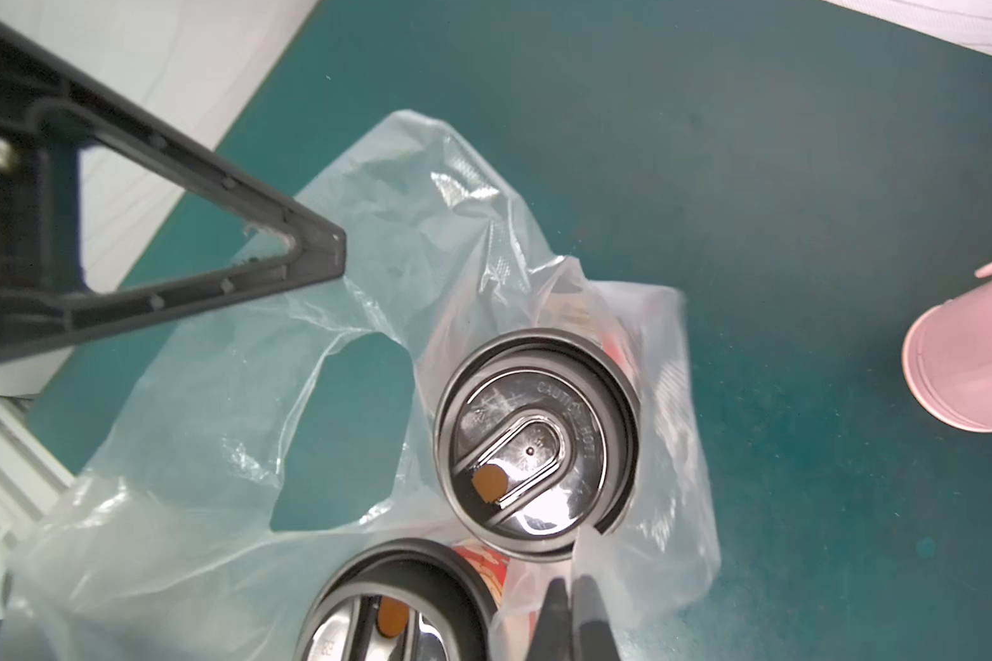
distance, fingertips to the pink straw bucket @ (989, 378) (centimeters) = 32
